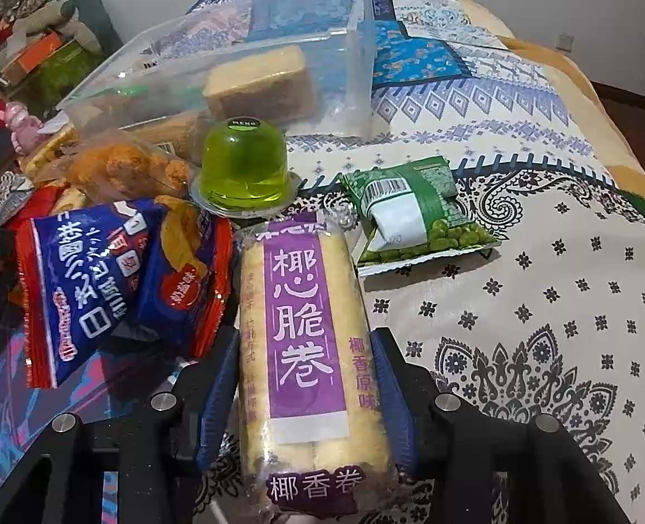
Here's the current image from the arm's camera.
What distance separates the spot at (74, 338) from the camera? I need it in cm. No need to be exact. 9
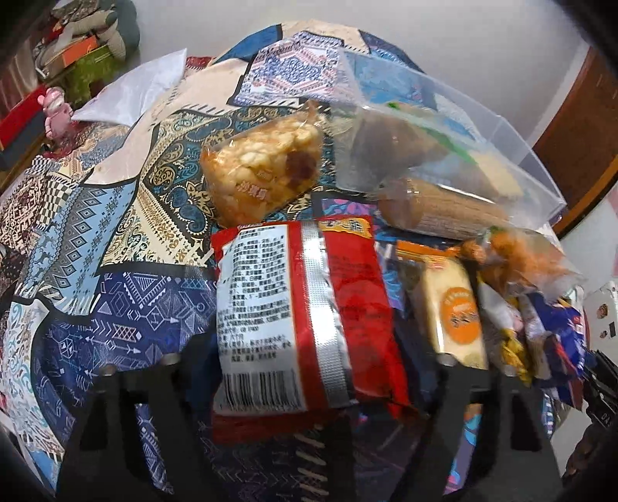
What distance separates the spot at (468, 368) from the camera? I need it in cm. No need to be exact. 6
